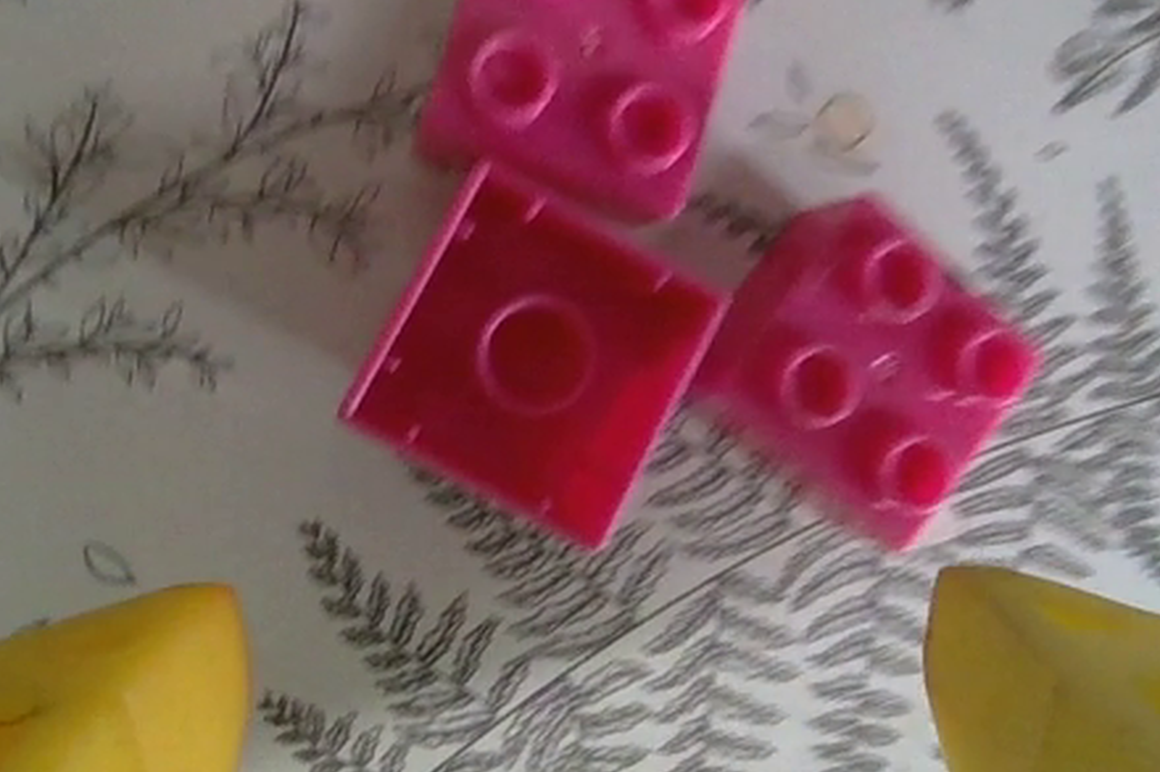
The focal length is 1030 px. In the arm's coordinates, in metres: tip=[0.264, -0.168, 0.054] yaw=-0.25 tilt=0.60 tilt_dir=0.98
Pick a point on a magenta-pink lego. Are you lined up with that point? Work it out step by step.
Magenta-pink lego: pixel (591, 38)
Going straight down, the gripper lands at: (517, 554)
Offset right in the image ~ 0.005 m
Offset up in the image ~ 0.060 m
Image right, in the arm's axes = (cos(yaw), sin(yaw)) = (cos(-0.25), sin(-0.25)) = (0.969, -0.247)
Image up, in the arm's axes = (-sin(yaw), cos(yaw)) = (0.247, 0.969)
Move = offset right * image right + offset up * image up = 0.005 * (0.969, -0.247) + 0.060 * (0.247, 0.969) = (0.020, 0.057) m
Goal = tip + move = (0.264, -0.168) + (0.020, 0.057) = (0.284, -0.111) m
Length of the move = sqrt(0.020**2 + 0.057**2) = 0.060 m
Lined up (within 0.02 m)? 0.060 >= 0.02, so no
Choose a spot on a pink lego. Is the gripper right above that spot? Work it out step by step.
Pink lego: pixel (855, 362)
Going straight down, the gripper lands at: (517, 554)
Offset right in the image ~ 0.037 m
Offset up in the image ~ 0.024 m
Image right, in the arm's axes = (cos(yaw), sin(yaw)) = (cos(-0.25), sin(-0.25)) = (0.969, -0.247)
Image up, in the arm's axes = (-sin(yaw), cos(yaw)) = (0.247, 0.969)
Move = offset right * image right + offset up * image up = 0.037 * (0.969, -0.247) + 0.024 * (0.247, 0.969) = (0.042, 0.014) m
Goal = tip + move = (0.264, -0.168) + (0.042, 0.014) = (0.306, -0.154) m
Length of the move = sqrt(0.042**2 + 0.014**2) = 0.044 m
Lined up (within 0.02 m)? 0.044 >= 0.02, so no
